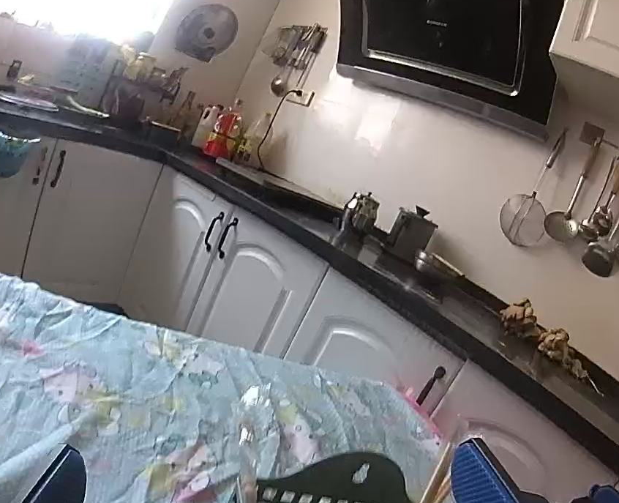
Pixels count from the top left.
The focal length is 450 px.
Query: Given the spot at pixel <151, 416> and the spot at pixel <413, 361>, return the one closer to the camera.
Result: I'd say the spot at pixel <151, 416>.
Query: The spot at pixel <580, 341> and the spot at pixel <63, 269>: which is further from the camera?
Result: The spot at pixel <63, 269> is more distant.
Query: How far off is the spot at pixel <413, 361> from the spot at pixel <121, 144>?
Result: They're about 1.14 metres apart.
Query: is the spot at pixel <144, 98> further away than 1.2 metres from cam
(Y/N)
Result: Y.
Query: how far away is the spot at pixel <580, 341> from the spot at pixel <144, 98>
Result: Around 1.90 metres, point to point.
Query: Need depth of the spot at pixel <121, 144> from the camera.
Result: Depth: 1.40 metres.
Query: Can you tell how far the spot at pixel <84, 17> is from the camera?
Result: The spot at pixel <84, 17> sits about 1.58 metres away.
